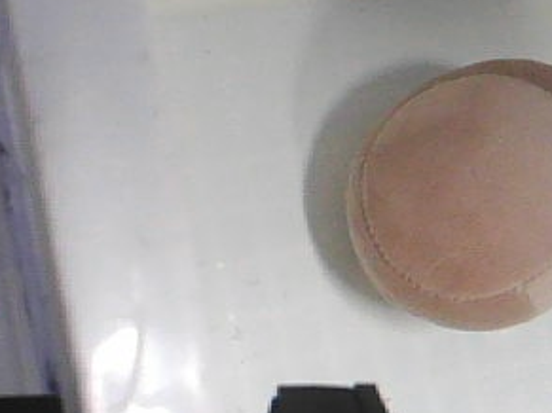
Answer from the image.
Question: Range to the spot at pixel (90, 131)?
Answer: 10.0 centimetres

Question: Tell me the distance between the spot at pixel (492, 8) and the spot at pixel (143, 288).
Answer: 31.2 centimetres

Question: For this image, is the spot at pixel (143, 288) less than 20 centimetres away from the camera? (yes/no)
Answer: yes

